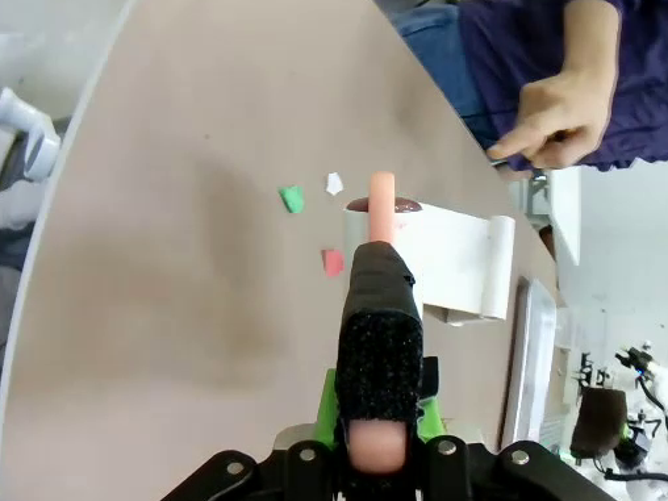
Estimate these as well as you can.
[request] I want to know how far the scraps seen at (292, 200) is from the camera.
[reply] 33.1 cm.
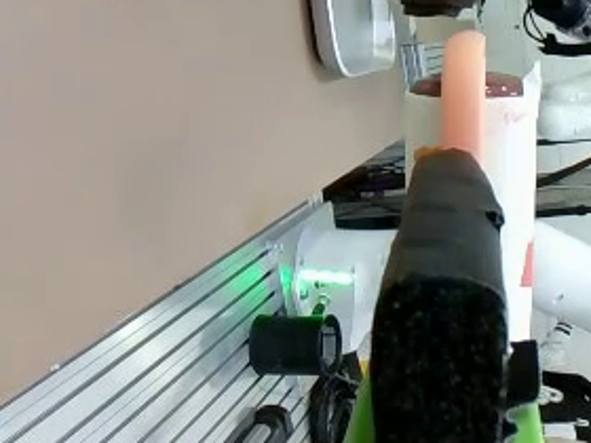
[request] I want to know how far the point at (9, 11) is from the camera.
[reply] 39.7 cm.
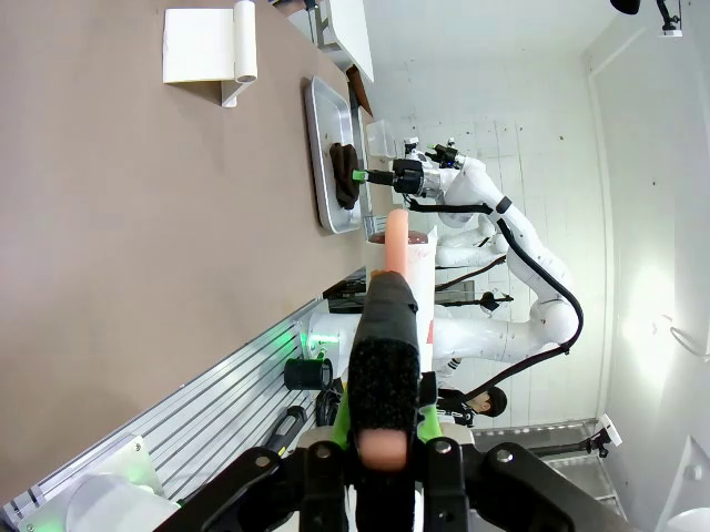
[request] I want to know how far the point at (631, 145) is from the camera.
[reply] 270.8 cm.
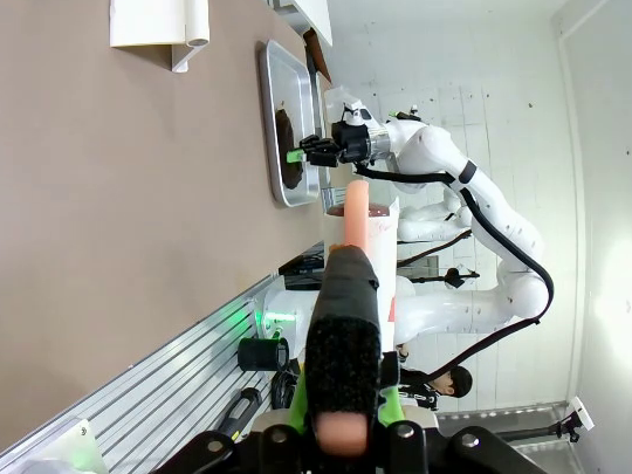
[request] I want to know how far the point at (610, 25) is from the camera.
[reply] 228.6 cm.
